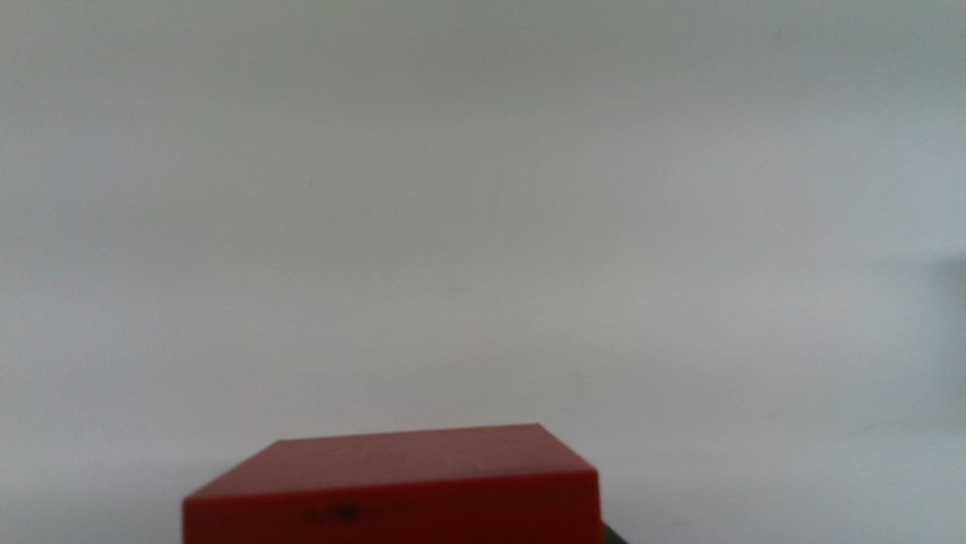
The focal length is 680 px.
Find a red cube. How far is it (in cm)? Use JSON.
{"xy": [391, 484], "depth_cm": 8.7}
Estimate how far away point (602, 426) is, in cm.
15.9
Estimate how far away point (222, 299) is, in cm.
15.5
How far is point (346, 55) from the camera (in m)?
0.17
